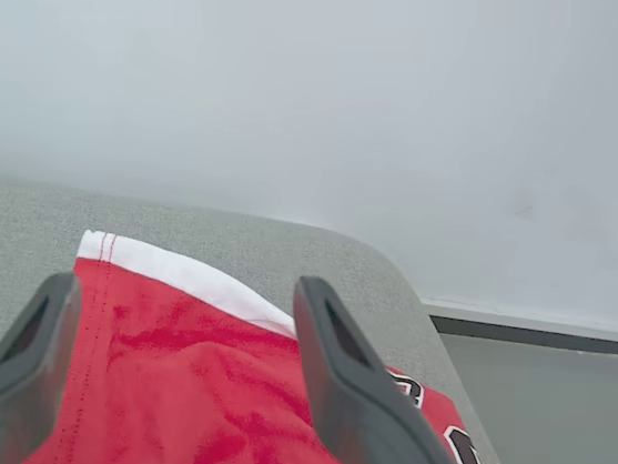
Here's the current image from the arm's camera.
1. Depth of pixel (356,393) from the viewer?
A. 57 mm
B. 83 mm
B. 83 mm
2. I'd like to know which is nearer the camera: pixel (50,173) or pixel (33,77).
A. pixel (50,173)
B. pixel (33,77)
B. pixel (33,77)
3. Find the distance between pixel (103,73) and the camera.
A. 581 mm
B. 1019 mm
A. 581 mm
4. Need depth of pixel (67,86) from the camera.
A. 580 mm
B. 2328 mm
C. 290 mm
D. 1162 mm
A. 580 mm
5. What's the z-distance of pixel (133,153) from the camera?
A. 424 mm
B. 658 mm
B. 658 mm
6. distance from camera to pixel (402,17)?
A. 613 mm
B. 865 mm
A. 613 mm
